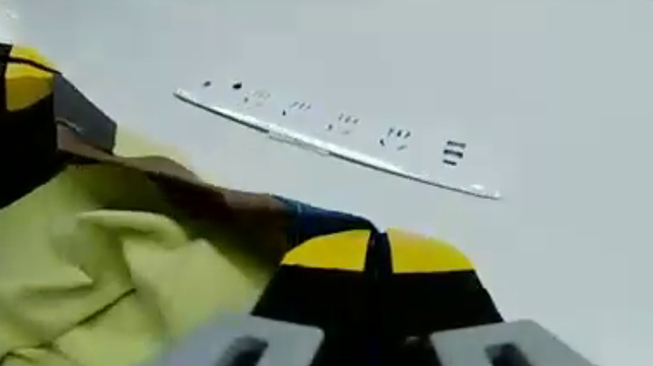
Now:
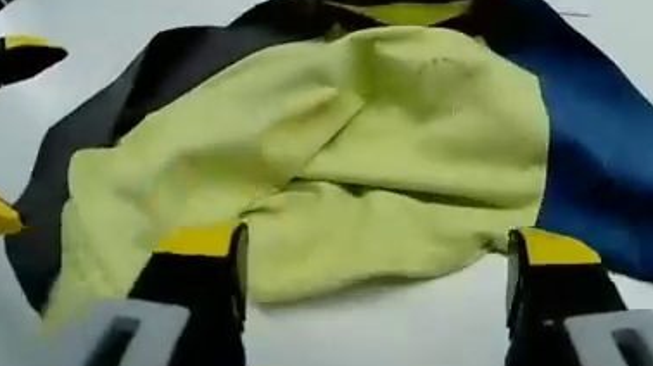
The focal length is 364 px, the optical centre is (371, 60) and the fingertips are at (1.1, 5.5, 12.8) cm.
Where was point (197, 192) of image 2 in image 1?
out of view
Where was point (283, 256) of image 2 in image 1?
out of view
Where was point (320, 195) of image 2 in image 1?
[71, 363]
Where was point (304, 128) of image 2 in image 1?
[56, 304]
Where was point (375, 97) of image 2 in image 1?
[135, 290]
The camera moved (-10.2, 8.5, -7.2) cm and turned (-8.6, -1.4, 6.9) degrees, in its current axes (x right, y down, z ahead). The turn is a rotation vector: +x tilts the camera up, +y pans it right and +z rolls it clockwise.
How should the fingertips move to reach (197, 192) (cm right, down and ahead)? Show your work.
Match in image 1: out of view, so can't triangulate
Estimated depth ≈ 16.3 cm
Right of the camera ≈ -8.9 cm
Down from the camera ≈ 6.8 cm
From the fingertips = (right, down, depth) − fingertips = (-8.9, 6.8, 16.3) − (1.1, 5.5, 12.8) = (-10.0, 1.3, 3.5) cm
Between the fingers? no
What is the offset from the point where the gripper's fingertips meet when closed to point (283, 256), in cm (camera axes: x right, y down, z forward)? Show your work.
Match in image 1: out of view, so can't triangulate
Estimated depth ≈ 14.5 cm
Right of the camera ≈ -4.0 cm
Down from the camera ≈ 8.9 cm
From the fingertips = (right, down, depth) − fingertips = (-4.0, 8.9, 14.5) − (1.1, 5.5, 12.8) = (-5.1, 3.4, 1.7) cm
Between the fingers? no
